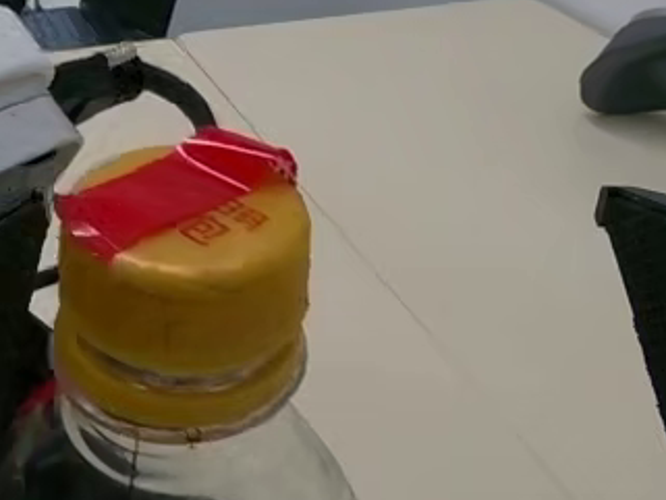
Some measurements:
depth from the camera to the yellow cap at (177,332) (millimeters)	84
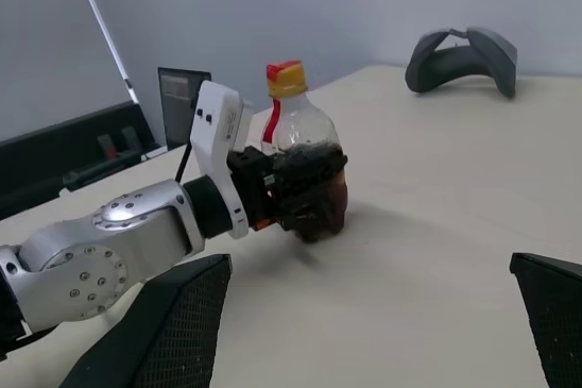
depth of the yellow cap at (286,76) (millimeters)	316
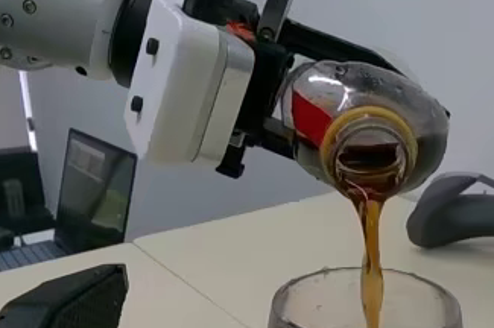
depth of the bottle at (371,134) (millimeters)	190
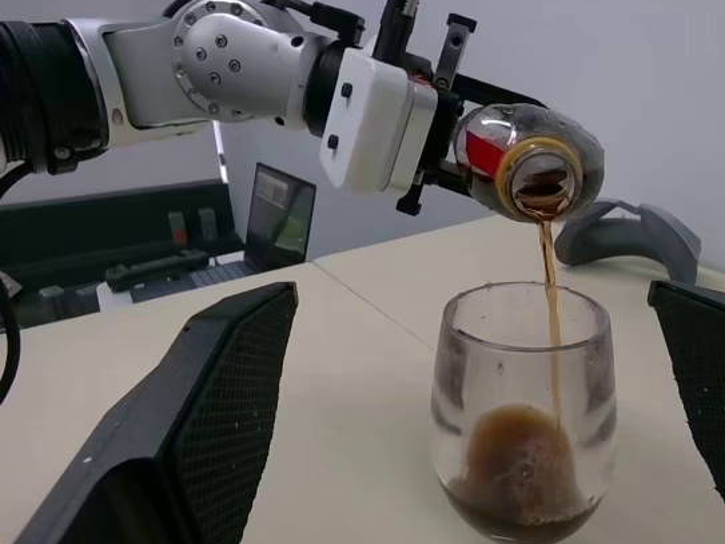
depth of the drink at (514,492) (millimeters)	214
